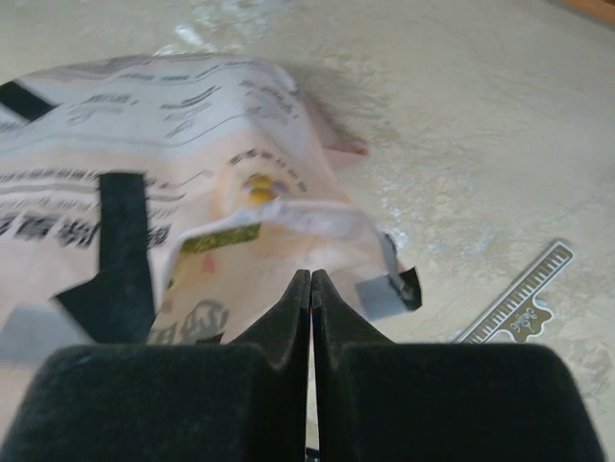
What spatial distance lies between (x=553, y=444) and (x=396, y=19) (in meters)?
0.303

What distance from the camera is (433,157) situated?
311 mm

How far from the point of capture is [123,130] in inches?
6.70

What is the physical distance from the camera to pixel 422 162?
0.312 meters

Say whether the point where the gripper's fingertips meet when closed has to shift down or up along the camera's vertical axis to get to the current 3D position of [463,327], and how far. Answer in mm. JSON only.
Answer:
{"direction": "down", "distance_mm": 75}

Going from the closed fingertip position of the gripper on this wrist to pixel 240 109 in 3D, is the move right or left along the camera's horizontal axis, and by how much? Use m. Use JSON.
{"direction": "left", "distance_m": 0.032}

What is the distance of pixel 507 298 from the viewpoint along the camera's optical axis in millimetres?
355

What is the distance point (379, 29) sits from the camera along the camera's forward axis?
277mm

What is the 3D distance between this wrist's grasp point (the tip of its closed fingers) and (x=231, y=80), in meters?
0.109

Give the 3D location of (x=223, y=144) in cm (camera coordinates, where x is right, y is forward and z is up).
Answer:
(-3.9, 16.2, 3.9)

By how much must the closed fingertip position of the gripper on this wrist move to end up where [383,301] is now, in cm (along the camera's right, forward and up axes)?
(3.1, 1.0, -1.2)

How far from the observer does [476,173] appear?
0.314 meters

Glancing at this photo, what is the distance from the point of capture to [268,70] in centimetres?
20.5

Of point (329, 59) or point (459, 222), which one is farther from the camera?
point (459, 222)

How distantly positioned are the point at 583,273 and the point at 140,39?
16.87 inches

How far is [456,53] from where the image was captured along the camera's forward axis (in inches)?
11.03

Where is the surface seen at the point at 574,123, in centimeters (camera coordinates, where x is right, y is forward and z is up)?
(20.6, 29.5, 8.9)

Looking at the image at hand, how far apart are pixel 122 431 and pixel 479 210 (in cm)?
33.8

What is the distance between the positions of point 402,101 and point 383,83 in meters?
0.020

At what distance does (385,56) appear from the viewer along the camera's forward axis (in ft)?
0.929

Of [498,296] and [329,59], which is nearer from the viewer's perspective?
[329,59]

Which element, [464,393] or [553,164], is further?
[553,164]

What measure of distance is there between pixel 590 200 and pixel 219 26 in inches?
13.15

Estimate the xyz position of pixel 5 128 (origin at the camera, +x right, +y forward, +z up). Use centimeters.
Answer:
(-14.2, 17.2, 4.9)

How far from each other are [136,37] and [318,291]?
0.905 feet

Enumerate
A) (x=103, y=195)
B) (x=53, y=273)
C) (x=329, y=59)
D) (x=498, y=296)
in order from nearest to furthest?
(x=53, y=273)
(x=103, y=195)
(x=329, y=59)
(x=498, y=296)

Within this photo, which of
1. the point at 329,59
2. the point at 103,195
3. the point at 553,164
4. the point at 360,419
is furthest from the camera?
the point at 553,164
